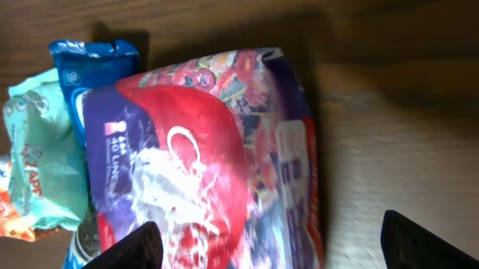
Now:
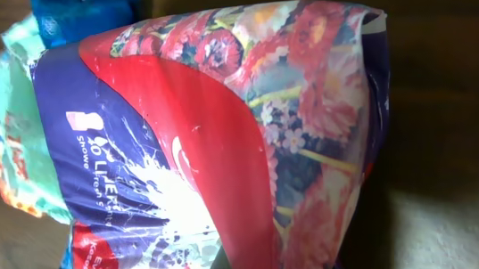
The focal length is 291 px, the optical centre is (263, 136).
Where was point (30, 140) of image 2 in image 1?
[43, 164]
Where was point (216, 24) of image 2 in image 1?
[200, 66]
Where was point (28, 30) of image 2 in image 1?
[39, 82]
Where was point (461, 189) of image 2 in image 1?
[340, 149]
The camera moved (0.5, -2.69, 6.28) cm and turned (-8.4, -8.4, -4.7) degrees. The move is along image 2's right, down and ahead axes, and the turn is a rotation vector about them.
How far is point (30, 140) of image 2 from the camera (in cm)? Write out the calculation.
Match in image 1: (43, 164)
Lens distortion: small
With the camera's turn undone = (43, 164) rotated by (8.4, 8.4, 4.7) degrees = (104, 106)
Shift in x = 104 - 30 = 74 px
Pixels from centre = 104 - 263 = -159 px
Depth = (focal length * move right - pixels from centre * move ahead) / shift = (291 * 0.5 - (-159) * 6.28) / 74 = (145.5 - (-998.52)) / 74 = 1144.02 / 74 = 15.5 cm
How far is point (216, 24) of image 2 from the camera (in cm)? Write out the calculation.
Match in image 1: (200, 66)
Lens distortion: small
With the camera's turn undone = (200, 66) rotated by (8.4, 8.4, 4.7) degrees = (250, 17)
Shift in x = 250 - 216 = 34 px
Pixels from centre = 250 - 263 = -13 px
Depth = (focal length * move right - pixels from centre * move ahead) / shift = (291 * 0.5 - (-13) * 6.28) / 34 = (145.5 - (-81.64)) / 34 = 227.14 / 34 = 6.7 cm
